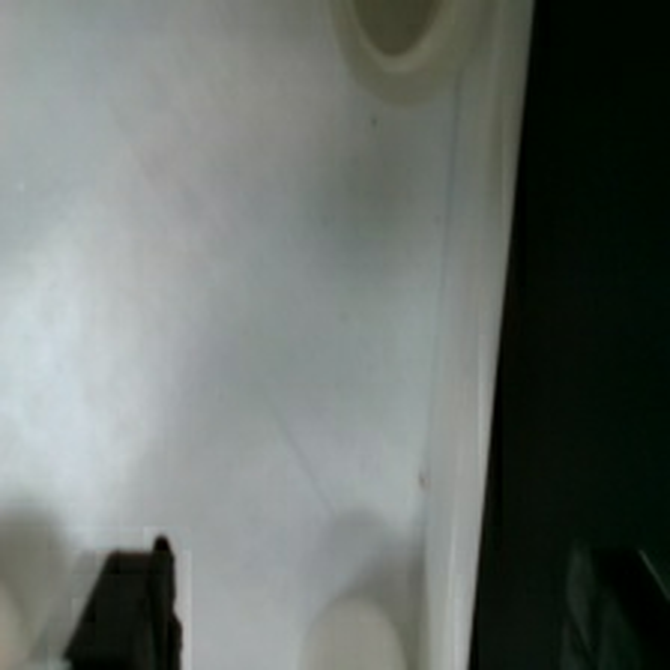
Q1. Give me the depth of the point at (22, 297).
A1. The camera is 5.2 in from the point at (22, 297).

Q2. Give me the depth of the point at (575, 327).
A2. The camera is 5.3 in from the point at (575, 327).

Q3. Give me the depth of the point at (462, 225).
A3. The camera is 5.1 in from the point at (462, 225).

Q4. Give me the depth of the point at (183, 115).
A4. The camera is 4.8 in from the point at (183, 115).

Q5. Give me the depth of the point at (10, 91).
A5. The camera is 4.8 in from the point at (10, 91).

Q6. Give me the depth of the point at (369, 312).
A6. The camera is 5.2 in from the point at (369, 312).

